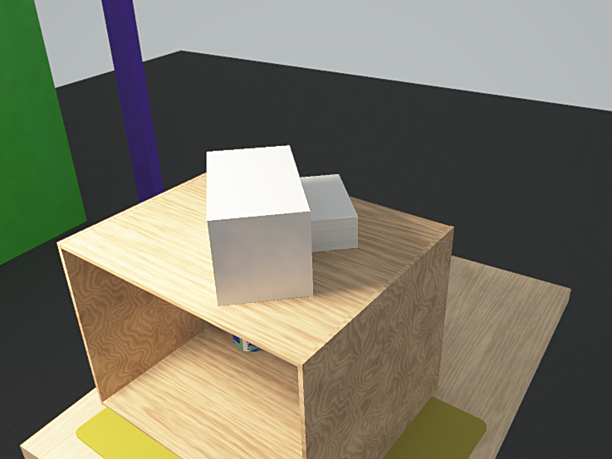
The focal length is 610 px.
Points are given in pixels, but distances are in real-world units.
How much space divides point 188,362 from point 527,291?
0.567m

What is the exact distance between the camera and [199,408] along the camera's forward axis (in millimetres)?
803

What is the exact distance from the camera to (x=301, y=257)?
1.869ft

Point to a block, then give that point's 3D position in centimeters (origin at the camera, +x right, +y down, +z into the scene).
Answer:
[330,213], at (2.7, -1.7, 65.6)

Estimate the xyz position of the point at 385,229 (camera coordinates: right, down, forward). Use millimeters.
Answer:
(92, 0, 705)

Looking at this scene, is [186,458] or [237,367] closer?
[186,458]

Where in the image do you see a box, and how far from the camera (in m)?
(258,226), 0.547 m

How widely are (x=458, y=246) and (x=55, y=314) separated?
1827 mm

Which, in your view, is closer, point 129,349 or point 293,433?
point 293,433

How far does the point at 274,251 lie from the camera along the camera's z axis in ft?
1.844

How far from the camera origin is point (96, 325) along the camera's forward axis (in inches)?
30.50

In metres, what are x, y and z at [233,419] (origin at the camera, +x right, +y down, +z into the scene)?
(-0.093, 0.245, 0.784)

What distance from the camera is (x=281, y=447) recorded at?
0.741 metres

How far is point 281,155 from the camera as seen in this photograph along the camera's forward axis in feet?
2.170

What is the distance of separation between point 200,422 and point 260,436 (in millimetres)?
82

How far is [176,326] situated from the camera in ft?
2.935

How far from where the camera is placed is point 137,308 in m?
0.822

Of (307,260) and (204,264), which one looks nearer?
(307,260)

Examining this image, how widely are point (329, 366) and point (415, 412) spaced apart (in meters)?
0.284
